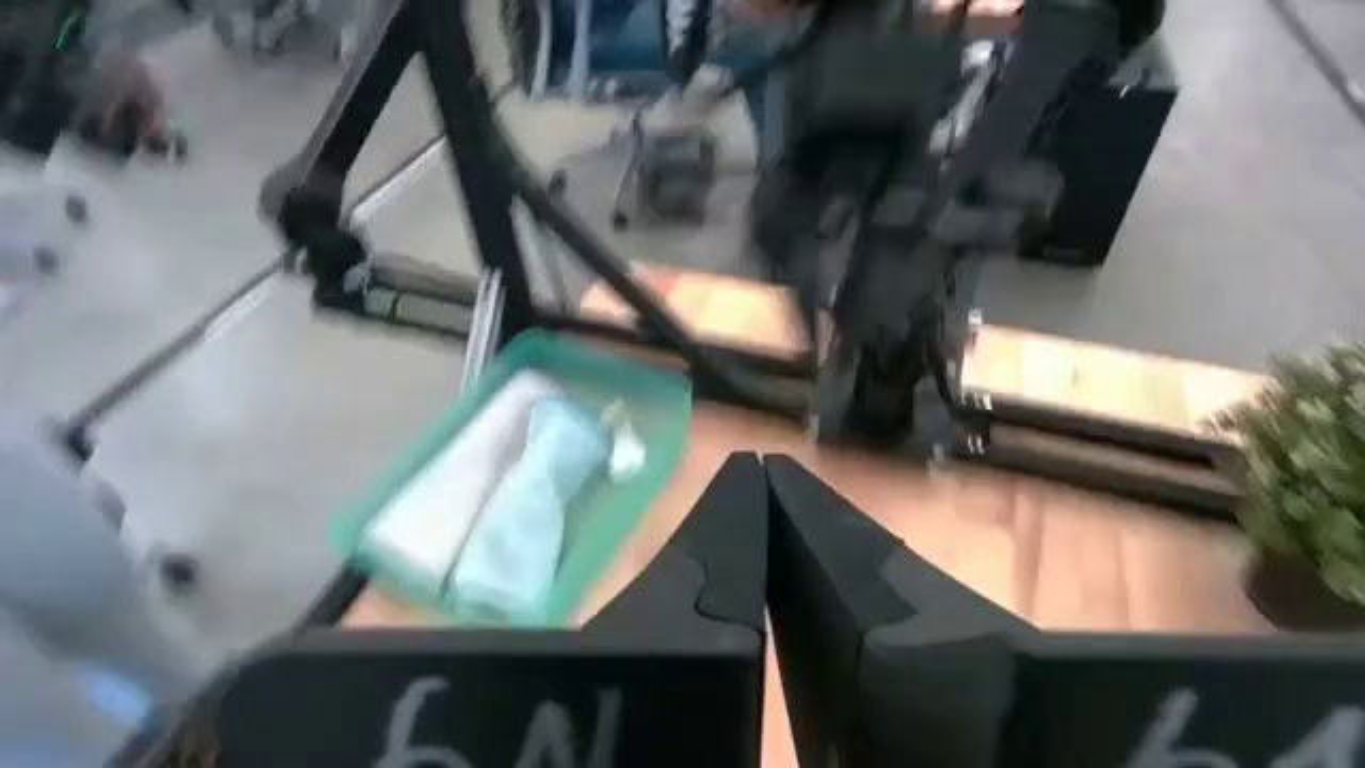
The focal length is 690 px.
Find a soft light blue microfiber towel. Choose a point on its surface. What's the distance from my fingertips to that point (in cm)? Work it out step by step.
Where the fingertips would meet: at (749, 503), depth ≈ 10.9 cm
Soft light blue microfiber towel: at (508, 557), depth ≈ 50.7 cm
Forward = object depth − fingertip depth = 50.7 − 10.9 = 39.8 cm
Right of the fingertips ≈ -13.8 cm
Down from the fingertips ≈ 10.7 cm
Straight-line distance = √(forward² + right² + down²) = √(39.8² + (-13.8)² + 10.7²) = 43.5 cm
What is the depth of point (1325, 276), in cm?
220.1
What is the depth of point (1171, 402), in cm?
63.6
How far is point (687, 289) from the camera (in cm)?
80.9
